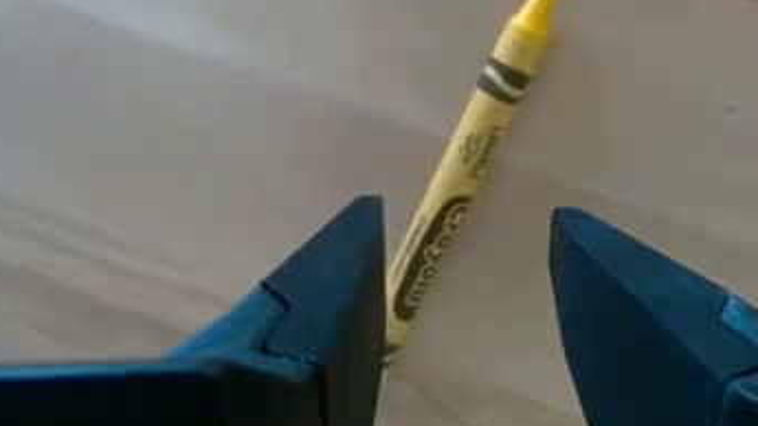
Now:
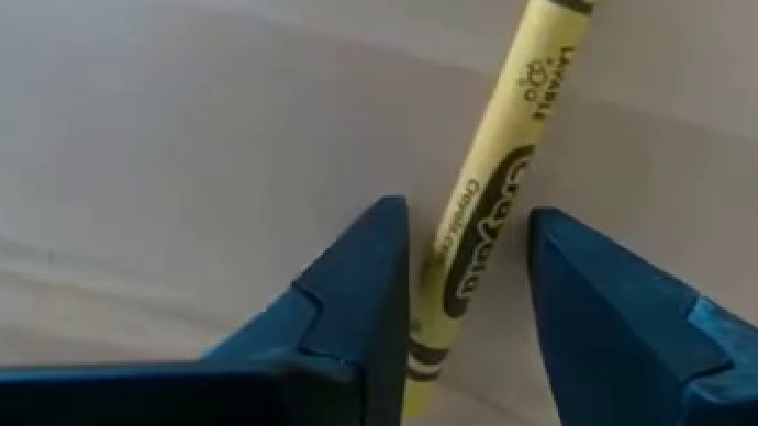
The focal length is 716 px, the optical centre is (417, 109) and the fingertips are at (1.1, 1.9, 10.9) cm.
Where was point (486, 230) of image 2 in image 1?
[430, 255]
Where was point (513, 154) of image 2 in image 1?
[452, 201]
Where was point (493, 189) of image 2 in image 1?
[436, 225]
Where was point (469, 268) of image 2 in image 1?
[415, 284]
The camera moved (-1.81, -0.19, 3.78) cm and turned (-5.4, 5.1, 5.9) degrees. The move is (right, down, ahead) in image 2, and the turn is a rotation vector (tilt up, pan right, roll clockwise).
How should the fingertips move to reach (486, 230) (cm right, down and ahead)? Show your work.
Same point in image 1: (430, 255)
Lens distortion: small
Corrected for the turn = (430, 255) rotated by (5.4, -5.1, -5.9) degrees = (378, 187)
Parallax in x = 378 - 486 = -108 px
Pixels from centre = 378 - 417 = -39 px
Depth = (focal length * move right - pixels from centre * move ahead) / parallax = (716 * (-1.81) - (-39) * 3.78) / (-108) = (-1295.96 - (-147.42)) / (-108) = -1148.54 / (-108) = 10.6 cm
Right of the camera = (x - centre x) * depth / focal length = (486 - 417) * 10.6 / 716 = 1.0 cm
Down from the camera = (y - centre y) * depth / focal length = (230 - 109) * 10.6 / 716 = 1.8 cm
Offset = (right, down, depth) - fingertips = (1.0, 1.8, 10.6) - (1.1, 1.9, 10.9) = (-0.1, -0.1, -0.3) cm
Would closing now pinch that exact spot? yes
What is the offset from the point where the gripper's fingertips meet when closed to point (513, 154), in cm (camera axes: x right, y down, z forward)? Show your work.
Same point in image 1: (452, 201)
Lens distortion: small
Corrected for the turn = (452, 201) rotated by (5.4, -5.1, -5.9) degrees = (394, 132)
Parallax in x = 394 - 513 = -119 px
Pixels from centre = 394 - 417 = -23 px
Depth = (focal length * move right - pixels from centre * move ahead) / parallax = (716 * (-1.81) - (-23) * 3.78) / (-119) = (-1295.96 - (-86.94)) / (-119) = -1209.02 / (-119) = 10.2 cm
Right of the camera = (x - centre x) * depth / focal length = (513 - 417) * 10.2 / 716 = 1.4 cm
Down from the camera = (y - centre y) * depth / focal length = (154 - 109) * 10.2 / 716 = 0.6 cm
Offset = (right, down, depth) - fingertips = (1.4, 0.6, 10.2) - (1.1, 1.9, 10.9) = (0.3, -1.3, -0.7) cm
Would closing now pinch that exact spot? maybe
